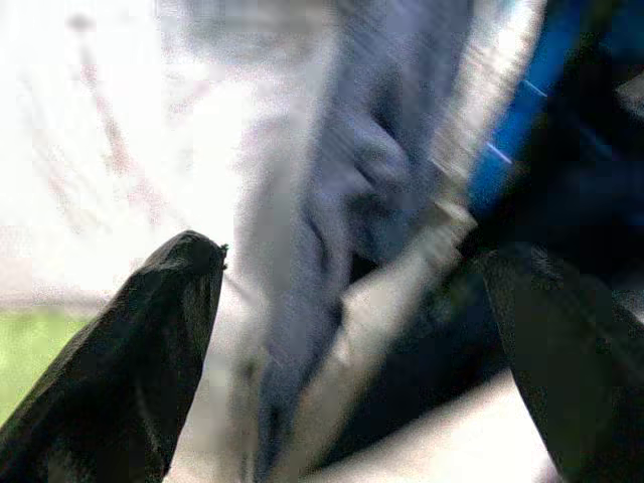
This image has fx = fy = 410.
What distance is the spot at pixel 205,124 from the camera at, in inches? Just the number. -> 8.1
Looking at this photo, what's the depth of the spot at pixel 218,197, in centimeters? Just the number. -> 22.3
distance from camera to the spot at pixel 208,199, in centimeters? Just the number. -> 21.9
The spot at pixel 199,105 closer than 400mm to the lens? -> Yes.
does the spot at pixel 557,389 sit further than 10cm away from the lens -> No.
